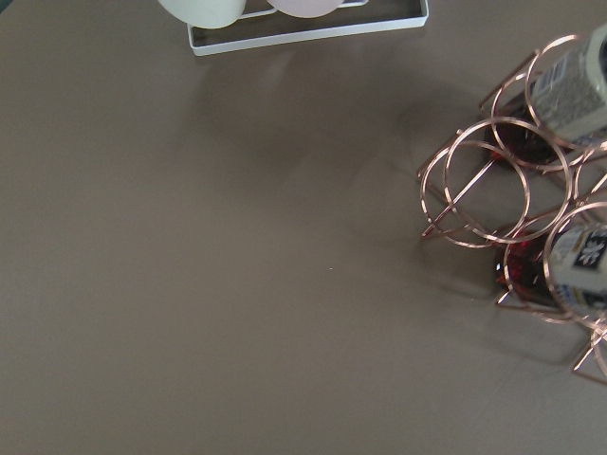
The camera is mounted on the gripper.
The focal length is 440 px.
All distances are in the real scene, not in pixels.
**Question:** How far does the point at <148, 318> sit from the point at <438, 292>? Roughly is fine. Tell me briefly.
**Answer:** My estimate is 27 centimeters.

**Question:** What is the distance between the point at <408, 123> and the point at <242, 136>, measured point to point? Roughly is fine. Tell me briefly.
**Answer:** It's about 16 centimeters.

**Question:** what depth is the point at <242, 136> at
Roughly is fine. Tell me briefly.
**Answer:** The depth is 43 centimeters.

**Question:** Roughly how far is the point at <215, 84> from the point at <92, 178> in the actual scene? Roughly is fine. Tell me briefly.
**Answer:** About 15 centimeters apart.

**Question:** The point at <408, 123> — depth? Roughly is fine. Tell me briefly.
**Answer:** I'd estimate 43 centimeters.

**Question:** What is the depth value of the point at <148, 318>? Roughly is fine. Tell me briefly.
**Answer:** Approximately 41 centimeters.

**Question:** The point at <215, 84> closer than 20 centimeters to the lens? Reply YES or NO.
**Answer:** NO

